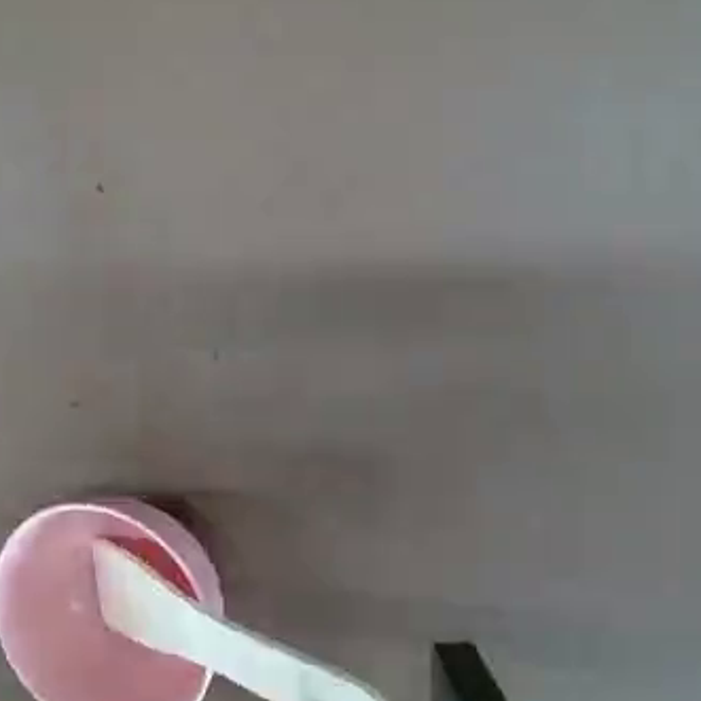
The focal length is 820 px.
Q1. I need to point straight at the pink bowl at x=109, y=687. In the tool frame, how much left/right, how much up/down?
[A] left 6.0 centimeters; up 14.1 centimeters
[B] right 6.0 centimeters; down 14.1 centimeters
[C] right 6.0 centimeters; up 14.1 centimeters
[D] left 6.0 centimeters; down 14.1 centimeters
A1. D

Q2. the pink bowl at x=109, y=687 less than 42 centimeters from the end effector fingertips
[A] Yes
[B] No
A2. A

